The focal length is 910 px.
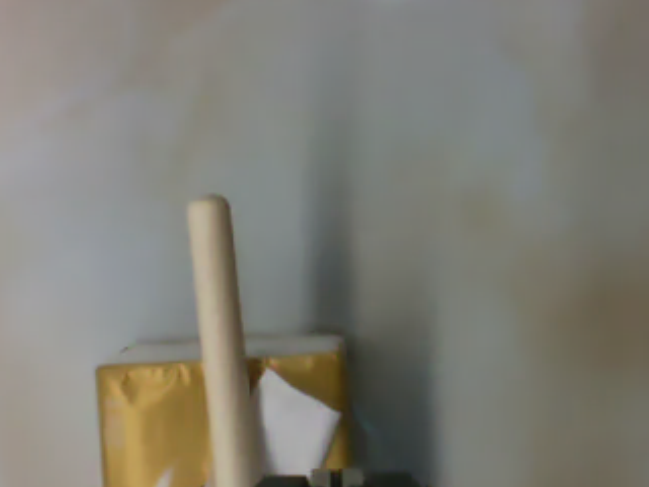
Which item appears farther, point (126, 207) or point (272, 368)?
point (126, 207)

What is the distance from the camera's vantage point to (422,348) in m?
0.37

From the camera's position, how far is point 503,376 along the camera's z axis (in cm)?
36.8

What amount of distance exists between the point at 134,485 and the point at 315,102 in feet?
0.53

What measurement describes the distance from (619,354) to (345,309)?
0.11 m

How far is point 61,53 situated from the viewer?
1.211 ft

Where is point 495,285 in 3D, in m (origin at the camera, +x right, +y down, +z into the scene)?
(0.069, 0.017, 0.367)

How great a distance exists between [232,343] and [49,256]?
0.348ft

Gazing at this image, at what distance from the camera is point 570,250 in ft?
1.20

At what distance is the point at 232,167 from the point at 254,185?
0.01m

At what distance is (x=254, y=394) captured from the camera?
318 mm

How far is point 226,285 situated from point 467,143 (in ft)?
0.39

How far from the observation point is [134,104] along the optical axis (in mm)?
369

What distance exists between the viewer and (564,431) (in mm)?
368

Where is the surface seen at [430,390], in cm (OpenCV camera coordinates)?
(4.3, 6.0, 37.0)

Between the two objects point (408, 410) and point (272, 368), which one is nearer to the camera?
point (272, 368)

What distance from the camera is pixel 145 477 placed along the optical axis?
321 millimetres

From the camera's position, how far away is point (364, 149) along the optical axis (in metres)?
0.37

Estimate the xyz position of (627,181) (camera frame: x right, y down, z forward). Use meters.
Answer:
(0.121, -0.025, 0.362)

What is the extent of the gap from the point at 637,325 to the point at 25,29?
0.27 metres
